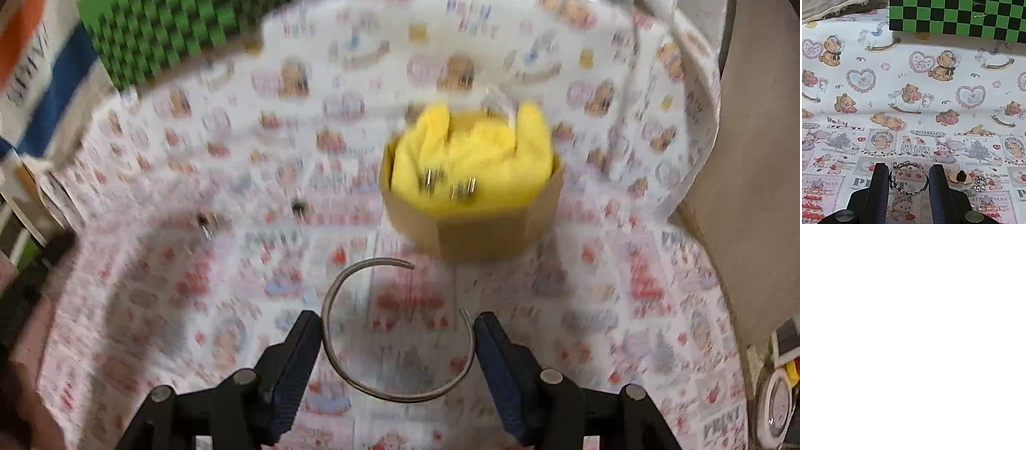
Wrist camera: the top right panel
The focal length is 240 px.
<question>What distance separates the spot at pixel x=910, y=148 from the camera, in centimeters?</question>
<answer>I'd estimate 28.7 centimeters.</answer>
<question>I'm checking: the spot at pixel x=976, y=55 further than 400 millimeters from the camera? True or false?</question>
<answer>false</answer>
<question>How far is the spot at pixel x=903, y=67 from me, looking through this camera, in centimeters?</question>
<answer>Approximately 26.9 centimeters.</answer>
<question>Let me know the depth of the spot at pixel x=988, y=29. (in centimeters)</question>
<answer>Looks like 22.2 centimeters.</answer>
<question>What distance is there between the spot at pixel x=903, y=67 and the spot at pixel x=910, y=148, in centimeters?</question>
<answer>Straight line: 9.7 centimeters.</answer>
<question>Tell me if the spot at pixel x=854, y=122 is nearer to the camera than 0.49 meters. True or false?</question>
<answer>true</answer>
